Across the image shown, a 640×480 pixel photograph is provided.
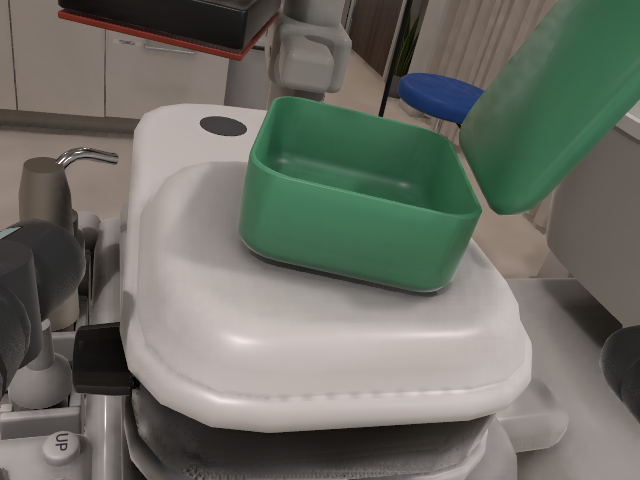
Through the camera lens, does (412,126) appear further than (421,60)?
No

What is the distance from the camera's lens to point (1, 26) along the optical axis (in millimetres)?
1914

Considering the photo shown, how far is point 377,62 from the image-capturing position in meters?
3.897

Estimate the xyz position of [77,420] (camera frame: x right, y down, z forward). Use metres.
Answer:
(-0.110, 0.082, 0.257)

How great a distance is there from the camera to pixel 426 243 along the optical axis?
18.8 centimetres

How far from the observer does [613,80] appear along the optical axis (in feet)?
0.545

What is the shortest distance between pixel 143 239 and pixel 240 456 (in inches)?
3.54

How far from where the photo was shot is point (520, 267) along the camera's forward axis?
207.6 centimetres

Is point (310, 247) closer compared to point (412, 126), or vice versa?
point (310, 247)

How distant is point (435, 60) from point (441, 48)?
0.069m

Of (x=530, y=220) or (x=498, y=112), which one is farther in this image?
(x=530, y=220)

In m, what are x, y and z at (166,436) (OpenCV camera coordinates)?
(-0.051, 0.065, 0.189)

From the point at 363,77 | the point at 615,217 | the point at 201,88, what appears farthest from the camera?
the point at 363,77

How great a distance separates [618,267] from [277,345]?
0.904 ft

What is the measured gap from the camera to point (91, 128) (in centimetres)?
226.4

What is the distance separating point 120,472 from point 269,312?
0.109m

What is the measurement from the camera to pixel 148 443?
20.0cm

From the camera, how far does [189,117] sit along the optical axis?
336mm

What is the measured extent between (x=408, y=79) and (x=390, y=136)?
160.4cm

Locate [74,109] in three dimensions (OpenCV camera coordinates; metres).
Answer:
(-0.925, -0.492, 2.135)

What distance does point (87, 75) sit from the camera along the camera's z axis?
2080mm

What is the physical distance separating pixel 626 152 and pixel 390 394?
259mm

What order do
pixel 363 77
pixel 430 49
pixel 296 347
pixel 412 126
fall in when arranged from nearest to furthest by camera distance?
pixel 296 347 < pixel 412 126 < pixel 430 49 < pixel 363 77
